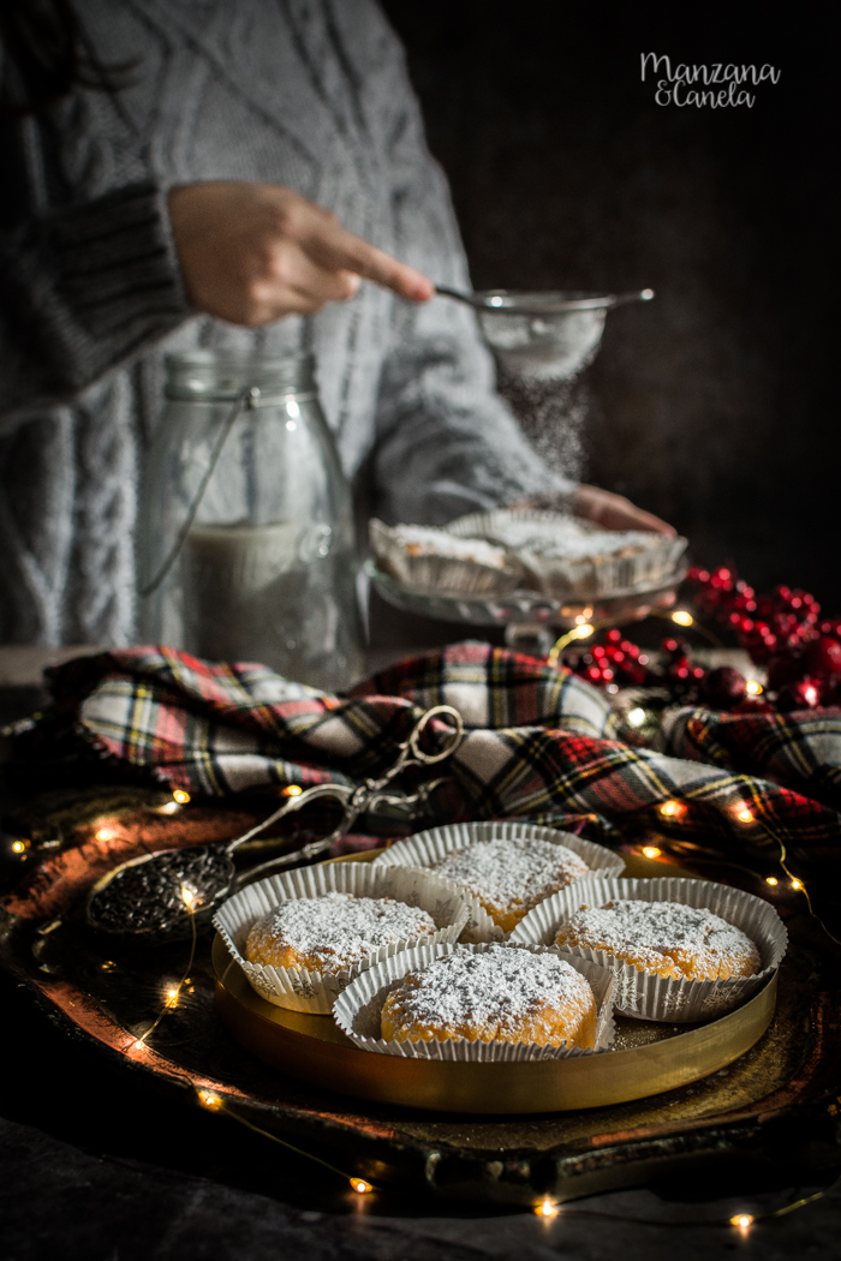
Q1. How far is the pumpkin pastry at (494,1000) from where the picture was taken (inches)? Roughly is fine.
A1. The pumpkin pastry at (494,1000) sits about 20 inches away.

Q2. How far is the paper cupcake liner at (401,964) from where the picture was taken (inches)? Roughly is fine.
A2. The paper cupcake liner at (401,964) sits about 22 inches away.

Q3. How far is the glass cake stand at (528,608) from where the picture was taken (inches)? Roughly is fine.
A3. The glass cake stand at (528,608) sits about 34 inches away.

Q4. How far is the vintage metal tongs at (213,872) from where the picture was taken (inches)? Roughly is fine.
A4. The vintage metal tongs at (213,872) sits about 25 inches away.

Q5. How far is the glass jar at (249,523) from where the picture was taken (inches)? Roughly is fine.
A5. The glass jar at (249,523) sits about 34 inches away.

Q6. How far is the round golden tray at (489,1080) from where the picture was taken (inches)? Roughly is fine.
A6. The round golden tray at (489,1080) sits about 20 inches away.

